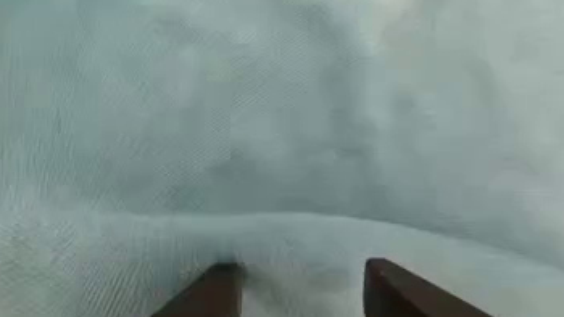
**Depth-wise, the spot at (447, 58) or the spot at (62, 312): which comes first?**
spot at (62, 312)

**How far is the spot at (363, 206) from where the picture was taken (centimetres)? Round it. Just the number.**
15

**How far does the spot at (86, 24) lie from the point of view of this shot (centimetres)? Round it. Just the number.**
14

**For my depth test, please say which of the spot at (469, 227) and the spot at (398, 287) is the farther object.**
spot at (469, 227)

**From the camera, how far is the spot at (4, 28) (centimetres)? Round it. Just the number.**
13

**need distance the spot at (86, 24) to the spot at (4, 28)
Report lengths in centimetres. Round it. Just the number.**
2

